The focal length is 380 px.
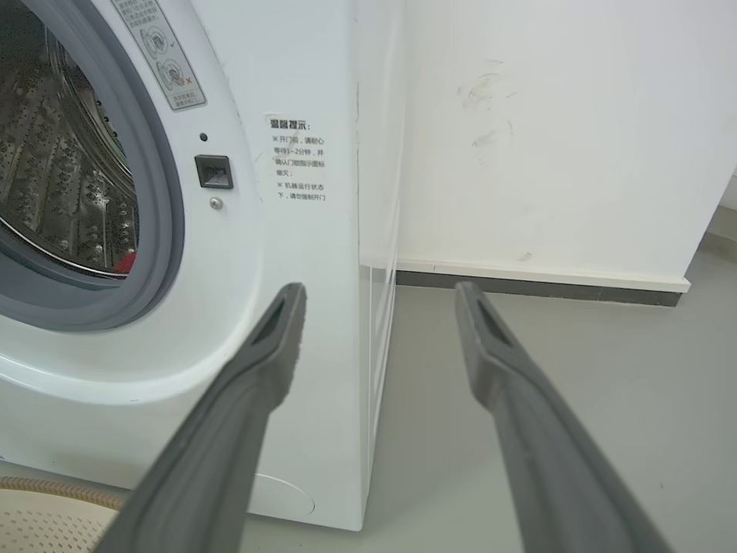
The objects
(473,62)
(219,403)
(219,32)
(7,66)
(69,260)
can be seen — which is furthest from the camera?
(473,62)

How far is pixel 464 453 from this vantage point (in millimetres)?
590

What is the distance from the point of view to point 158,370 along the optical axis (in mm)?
376

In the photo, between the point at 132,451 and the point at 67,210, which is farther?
the point at 67,210

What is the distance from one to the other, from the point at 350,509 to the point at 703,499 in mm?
509

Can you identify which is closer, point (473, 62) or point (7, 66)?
point (7, 66)

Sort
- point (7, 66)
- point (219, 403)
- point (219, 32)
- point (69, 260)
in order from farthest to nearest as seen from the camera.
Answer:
point (7, 66) → point (69, 260) → point (219, 32) → point (219, 403)

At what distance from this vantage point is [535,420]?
7.0 cm

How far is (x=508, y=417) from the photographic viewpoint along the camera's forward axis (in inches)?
2.98

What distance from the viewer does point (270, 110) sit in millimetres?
205

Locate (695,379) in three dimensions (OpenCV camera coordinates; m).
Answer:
(0.625, 0.196, 0.696)

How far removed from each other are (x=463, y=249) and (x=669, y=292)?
1.586ft

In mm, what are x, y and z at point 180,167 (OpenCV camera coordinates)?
(-127, -74, 254)

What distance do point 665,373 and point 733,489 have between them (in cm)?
23.0

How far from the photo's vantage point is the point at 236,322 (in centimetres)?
31.4

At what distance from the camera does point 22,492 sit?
15.61 inches

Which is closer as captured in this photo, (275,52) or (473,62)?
(275,52)

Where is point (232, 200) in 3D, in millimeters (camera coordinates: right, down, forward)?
(-92, -52, 259)

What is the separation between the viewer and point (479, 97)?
709 mm

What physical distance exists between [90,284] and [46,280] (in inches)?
1.65

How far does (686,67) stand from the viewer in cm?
62.8

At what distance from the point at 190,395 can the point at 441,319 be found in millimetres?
604

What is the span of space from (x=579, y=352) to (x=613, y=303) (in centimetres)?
21.7
